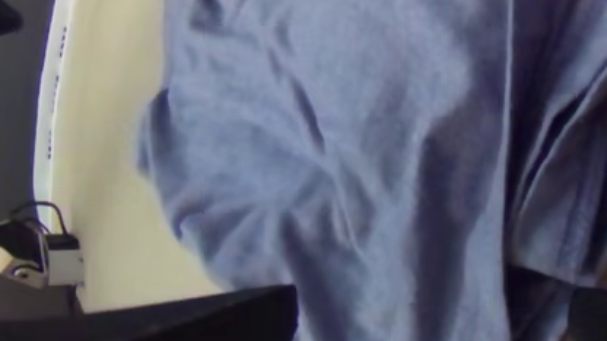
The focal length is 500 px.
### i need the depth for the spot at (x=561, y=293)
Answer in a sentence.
The z-distance from the camera to the spot at (x=561, y=293) is 0.136 m.

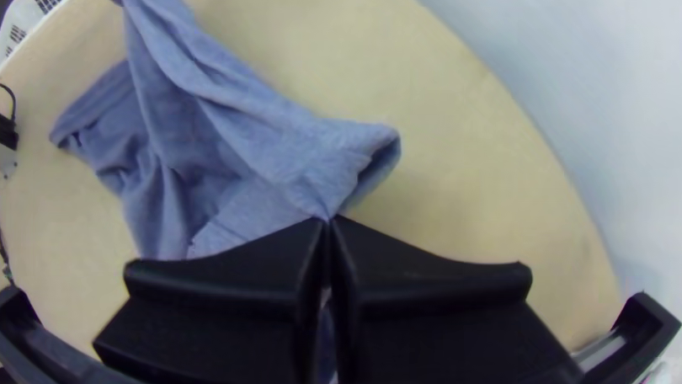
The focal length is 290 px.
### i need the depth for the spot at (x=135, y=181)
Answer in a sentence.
The z-distance from the camera to the spot at (x=135, y=181) is 0.227 m.

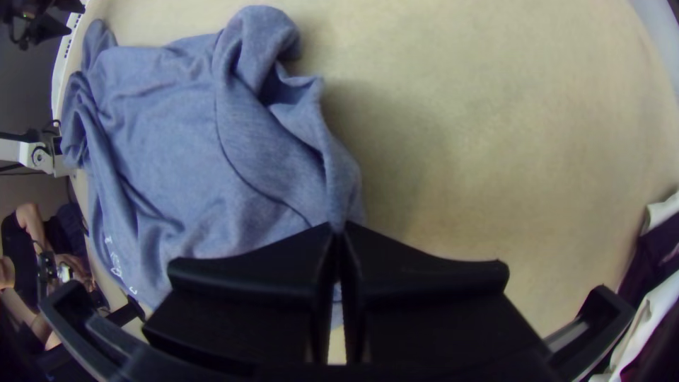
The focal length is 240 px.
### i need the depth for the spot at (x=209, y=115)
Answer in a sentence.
The z-distance from the camera to the spot at (x=209, y=115) is 0.145 m.

